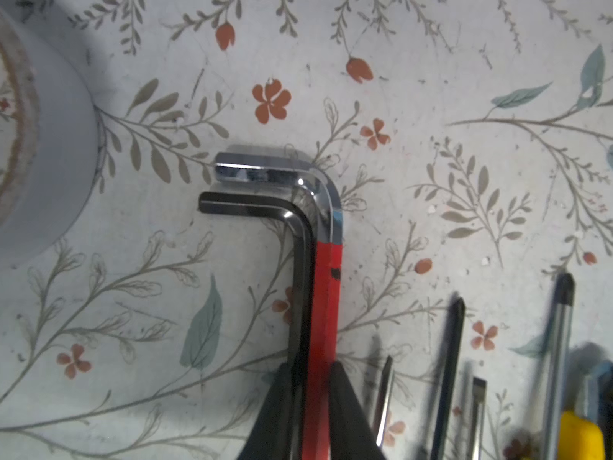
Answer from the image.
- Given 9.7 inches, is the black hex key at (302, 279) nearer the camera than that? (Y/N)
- Y
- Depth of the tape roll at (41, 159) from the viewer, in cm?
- Close to 8.3 centimetres.
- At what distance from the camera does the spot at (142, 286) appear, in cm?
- Somewhere near 10.4 centimetres.
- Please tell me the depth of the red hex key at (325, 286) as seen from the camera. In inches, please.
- 3.8 inches or so.
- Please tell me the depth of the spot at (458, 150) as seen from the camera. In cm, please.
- That's 11.0 centimetres.
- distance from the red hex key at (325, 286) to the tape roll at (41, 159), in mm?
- ~101 millimetres
